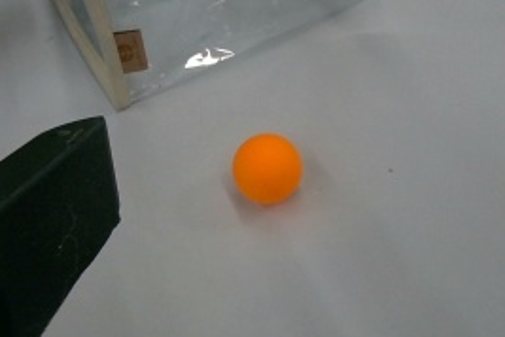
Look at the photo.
Wider than 2in? I mean the orange ball at (265, 163). Format: JSON
Answer:
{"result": false}
